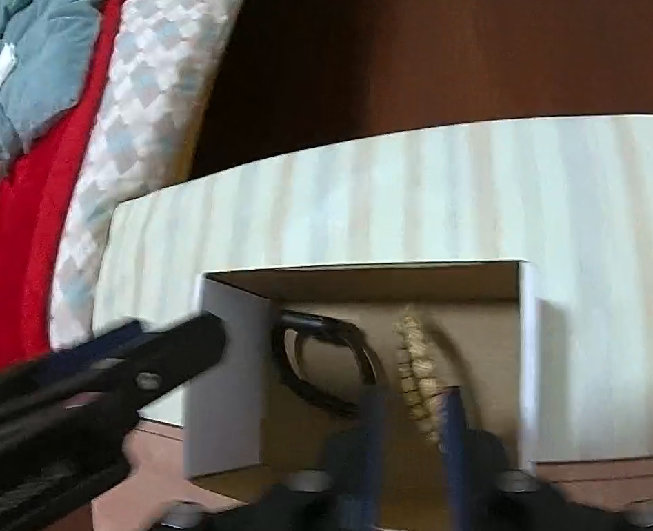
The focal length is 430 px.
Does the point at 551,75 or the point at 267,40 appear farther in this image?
the point at 267,40

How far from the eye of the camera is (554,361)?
0.668 ft

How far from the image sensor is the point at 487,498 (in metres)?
0.066

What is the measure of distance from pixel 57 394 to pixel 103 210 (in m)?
0.398

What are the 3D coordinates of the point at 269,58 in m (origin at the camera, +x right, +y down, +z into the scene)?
(-0.186, -0.589, 1.112)

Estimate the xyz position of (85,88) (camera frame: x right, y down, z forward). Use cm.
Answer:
(-35.5, -25.0, 49.9)

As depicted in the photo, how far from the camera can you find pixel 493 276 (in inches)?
7.31

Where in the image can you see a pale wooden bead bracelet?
(416,366)

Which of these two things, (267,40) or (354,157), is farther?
(267,40)

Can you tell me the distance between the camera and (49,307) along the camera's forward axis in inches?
15.49

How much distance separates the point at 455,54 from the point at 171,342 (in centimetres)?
91.9

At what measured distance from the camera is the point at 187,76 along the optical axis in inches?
19.50

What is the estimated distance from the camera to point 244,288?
0.868 feet

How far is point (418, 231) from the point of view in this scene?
264 mm

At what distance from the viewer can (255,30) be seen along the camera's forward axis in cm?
119.6

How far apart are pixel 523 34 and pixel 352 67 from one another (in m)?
0.410

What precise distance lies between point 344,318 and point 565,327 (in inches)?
5.31

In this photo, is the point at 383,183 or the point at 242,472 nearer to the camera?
the point at 242,472
